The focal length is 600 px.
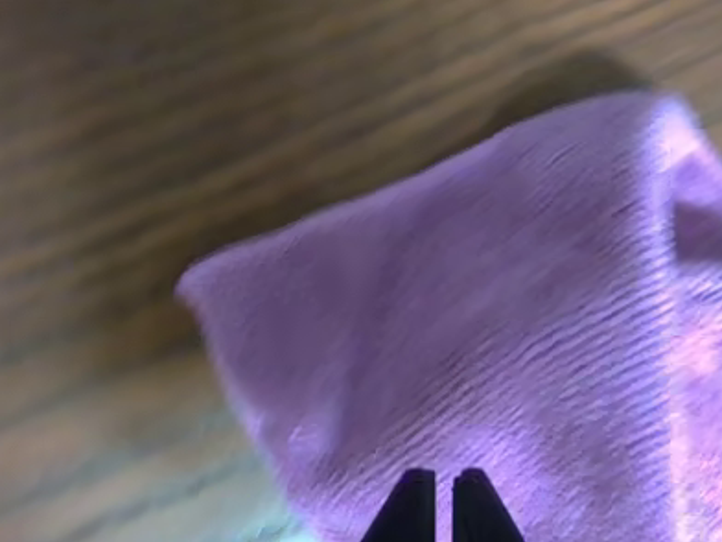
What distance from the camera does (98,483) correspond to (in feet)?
0.435

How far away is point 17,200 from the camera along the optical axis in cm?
12.9

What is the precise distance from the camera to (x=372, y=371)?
121mm

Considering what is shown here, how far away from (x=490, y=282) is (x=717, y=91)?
9.7 cm

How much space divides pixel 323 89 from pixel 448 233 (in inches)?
1.72

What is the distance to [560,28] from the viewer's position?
146mm

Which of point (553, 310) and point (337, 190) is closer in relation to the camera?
point (553, 310)

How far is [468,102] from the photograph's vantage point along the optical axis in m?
0.143

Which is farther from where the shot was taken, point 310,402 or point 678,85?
point 678,85

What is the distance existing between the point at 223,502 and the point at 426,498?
0.072 metres

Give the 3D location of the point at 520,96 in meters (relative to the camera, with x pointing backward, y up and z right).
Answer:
(-0.145, 0.043, 0.040)

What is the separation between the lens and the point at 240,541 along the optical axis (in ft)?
0.451

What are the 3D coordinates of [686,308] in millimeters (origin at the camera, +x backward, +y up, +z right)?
(-118, -8, 68)

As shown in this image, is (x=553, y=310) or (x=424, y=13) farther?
(x=424, y=13)

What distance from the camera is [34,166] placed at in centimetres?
12.9

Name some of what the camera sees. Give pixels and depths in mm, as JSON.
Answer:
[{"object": "cloth", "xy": [582, 358], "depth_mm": 103}]

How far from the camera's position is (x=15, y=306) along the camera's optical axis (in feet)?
0.425
